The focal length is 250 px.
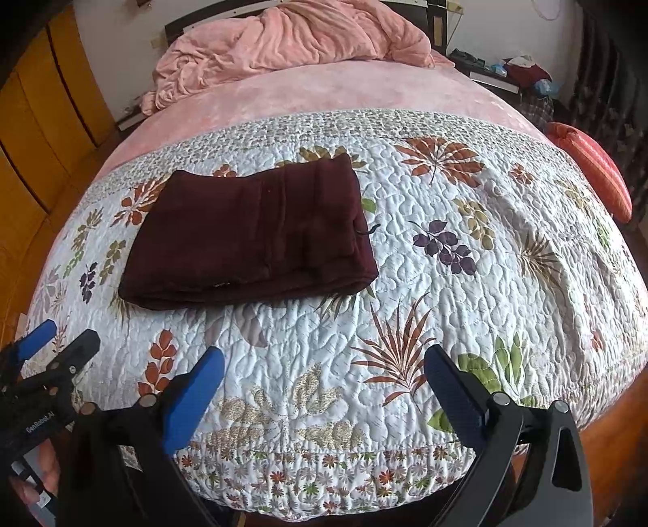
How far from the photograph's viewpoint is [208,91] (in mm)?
797

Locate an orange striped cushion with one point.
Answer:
(591, 166)

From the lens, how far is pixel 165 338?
0.26 m

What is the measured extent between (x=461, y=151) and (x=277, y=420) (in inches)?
19.52

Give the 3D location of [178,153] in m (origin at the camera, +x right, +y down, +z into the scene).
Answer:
(-0.352, -0.299, 0.471)

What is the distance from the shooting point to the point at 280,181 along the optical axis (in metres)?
0.28

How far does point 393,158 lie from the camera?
1.227ft

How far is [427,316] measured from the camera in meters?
0.24

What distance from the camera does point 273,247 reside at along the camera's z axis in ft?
0.68

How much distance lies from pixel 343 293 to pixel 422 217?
15.5 centimetres

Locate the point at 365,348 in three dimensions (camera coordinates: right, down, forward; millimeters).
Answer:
(41, 70, 233)

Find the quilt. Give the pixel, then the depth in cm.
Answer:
(405,284), 26.2 cm

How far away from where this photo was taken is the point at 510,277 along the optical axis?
0.25m

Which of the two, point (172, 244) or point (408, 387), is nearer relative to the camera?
point (408, 387)

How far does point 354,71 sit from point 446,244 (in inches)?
35.07

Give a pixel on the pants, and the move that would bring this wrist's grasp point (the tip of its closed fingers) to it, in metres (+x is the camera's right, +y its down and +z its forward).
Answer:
(251, 243), offset (-0.070, -0.068, 0.100)

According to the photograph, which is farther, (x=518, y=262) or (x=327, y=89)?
(x=327, y=89)

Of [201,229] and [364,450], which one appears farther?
[201,229]

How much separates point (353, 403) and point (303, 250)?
0.14 metres

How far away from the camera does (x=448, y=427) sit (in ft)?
0.57
